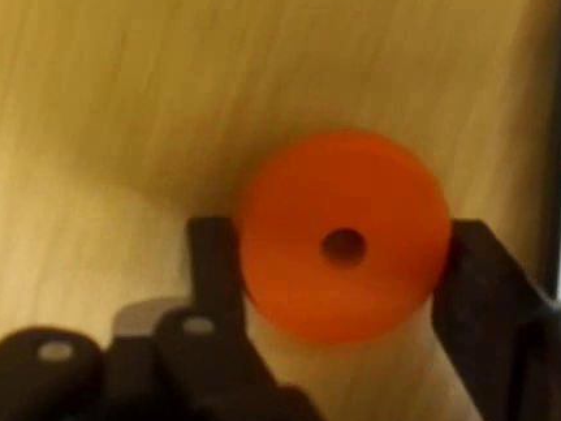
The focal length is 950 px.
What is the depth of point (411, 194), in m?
0.155
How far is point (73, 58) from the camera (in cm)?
16.4
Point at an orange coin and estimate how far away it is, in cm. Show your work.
Location: (345, 184)
Edge pixels: (239, 252), (451, 222)
Apparent span = √((451 - 239)² + (252 - 222)²) = 214 px
True span ≈ 3.5 cm
Distance from the camera = focal length · true span / apparent span = 950 · 3.5 / 214 = 15.5 cm
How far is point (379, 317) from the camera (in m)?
0.160
